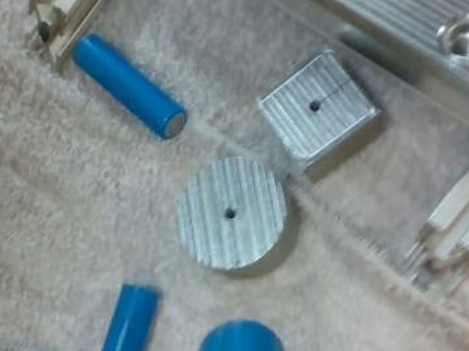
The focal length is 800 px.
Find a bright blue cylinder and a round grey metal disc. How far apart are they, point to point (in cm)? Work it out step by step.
Bright blue cylinder: at (132, 324), depth: about 36.5 cm
Round grey metal disc: at (233, 204), depth: about 34.4 cm
Difference across the image: about 7.0 cm
Depth difference = 36.5 - 34.4 = 2.1 cm
Straight-line distance = sqrt(difference across the image^2 + depth difference^2) = sqrt(7.0^2 + 2.1^2) = 7.3 cm
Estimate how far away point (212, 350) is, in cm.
13.5
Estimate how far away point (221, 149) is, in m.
0.38
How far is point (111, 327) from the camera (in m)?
0.37
